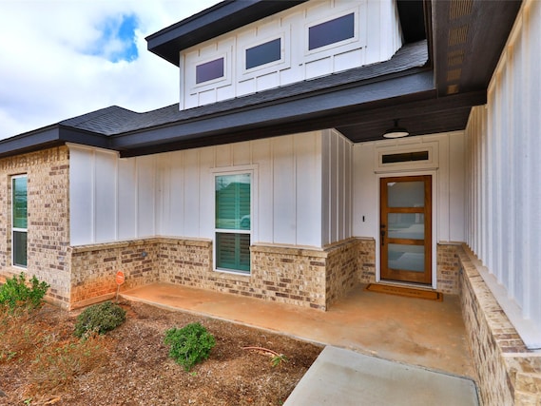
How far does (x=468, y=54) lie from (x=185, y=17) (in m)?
5.29

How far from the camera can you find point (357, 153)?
5845 mm

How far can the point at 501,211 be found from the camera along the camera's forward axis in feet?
7.02

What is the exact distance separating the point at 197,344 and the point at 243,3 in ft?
18.1

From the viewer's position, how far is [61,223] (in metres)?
4.70

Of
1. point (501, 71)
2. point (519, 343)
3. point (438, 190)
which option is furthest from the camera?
point (438, 190)

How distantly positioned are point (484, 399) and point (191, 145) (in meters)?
4.86

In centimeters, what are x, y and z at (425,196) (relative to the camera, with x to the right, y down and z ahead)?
(303, -13, 531)

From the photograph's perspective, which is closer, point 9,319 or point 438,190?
point 9,319

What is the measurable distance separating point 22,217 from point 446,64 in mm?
7739

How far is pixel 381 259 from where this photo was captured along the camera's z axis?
564 centimetres

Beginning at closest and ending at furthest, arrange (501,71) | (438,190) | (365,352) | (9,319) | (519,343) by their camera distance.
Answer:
(519,343) < (501,71) < (365,352) < (9,319) < (438,190)

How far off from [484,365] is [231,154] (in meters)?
4.52

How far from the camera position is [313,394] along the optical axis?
2.26 metres

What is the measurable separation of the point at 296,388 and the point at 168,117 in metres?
5.05

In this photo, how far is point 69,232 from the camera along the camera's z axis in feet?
15.2

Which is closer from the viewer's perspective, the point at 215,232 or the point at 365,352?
the point at 365,352

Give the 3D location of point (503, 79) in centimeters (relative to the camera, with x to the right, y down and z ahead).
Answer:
(181, -96, 212)

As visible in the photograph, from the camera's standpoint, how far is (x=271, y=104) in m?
3.63

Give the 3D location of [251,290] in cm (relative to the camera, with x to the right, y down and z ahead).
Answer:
(-35, 160, 487)

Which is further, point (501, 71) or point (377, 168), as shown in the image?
point (377, 168)

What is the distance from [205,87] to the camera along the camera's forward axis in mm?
5741

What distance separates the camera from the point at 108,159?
527 cm
